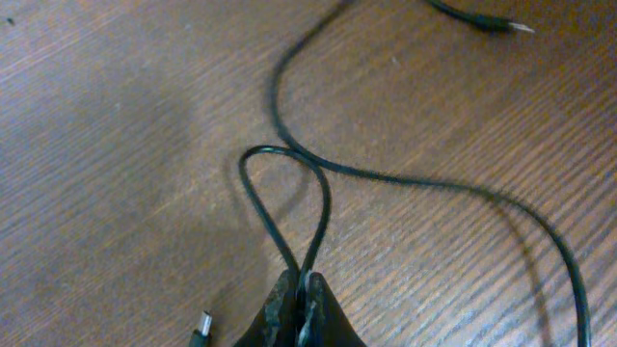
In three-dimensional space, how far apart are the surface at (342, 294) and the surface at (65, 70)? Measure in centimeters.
About 19.5 cm, straight-line.

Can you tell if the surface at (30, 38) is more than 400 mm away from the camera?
No.

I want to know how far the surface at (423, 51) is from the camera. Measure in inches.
Approximately 6.6 in.

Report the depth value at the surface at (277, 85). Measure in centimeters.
Depth: 16.5 cm.

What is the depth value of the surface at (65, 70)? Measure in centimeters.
Close to 17.8 cm.

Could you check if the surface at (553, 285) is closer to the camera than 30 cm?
Yes.

